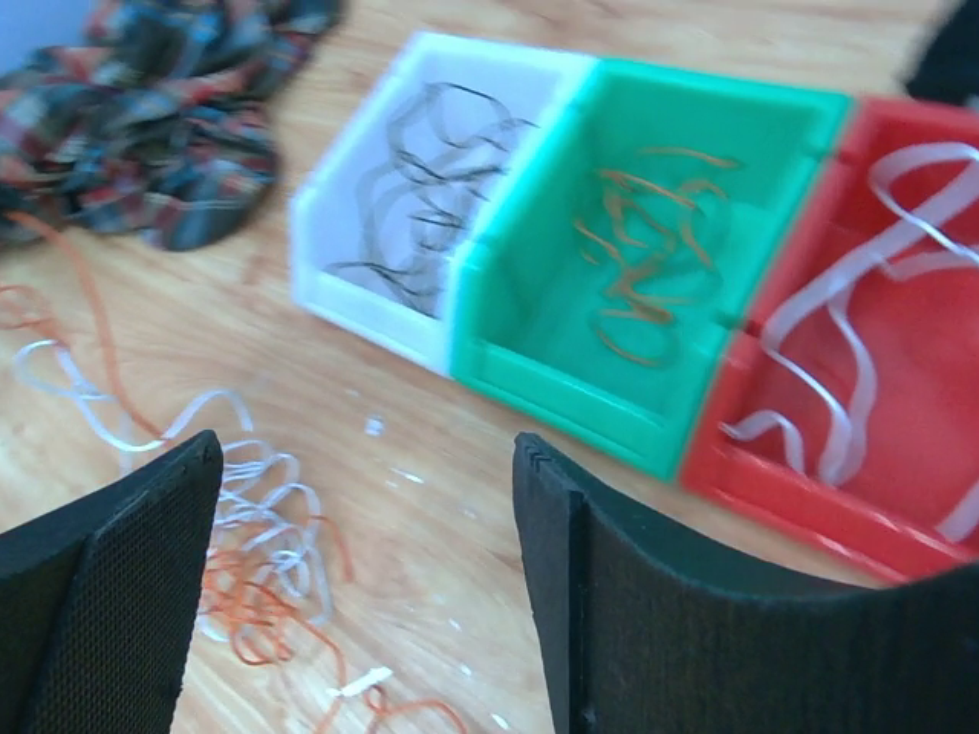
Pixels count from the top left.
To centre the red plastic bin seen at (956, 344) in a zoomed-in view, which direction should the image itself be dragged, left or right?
left
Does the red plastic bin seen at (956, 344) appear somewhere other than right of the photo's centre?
no
